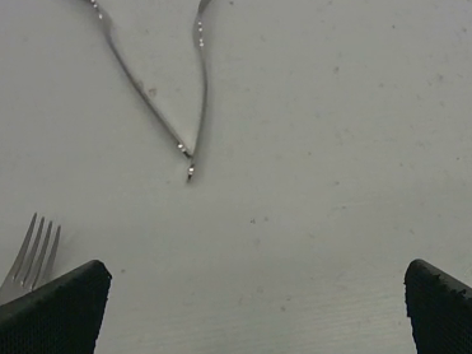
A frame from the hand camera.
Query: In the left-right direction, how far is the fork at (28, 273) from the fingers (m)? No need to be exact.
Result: Left 0.15 m.
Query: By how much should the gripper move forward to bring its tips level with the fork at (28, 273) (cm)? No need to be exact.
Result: 10 cm.
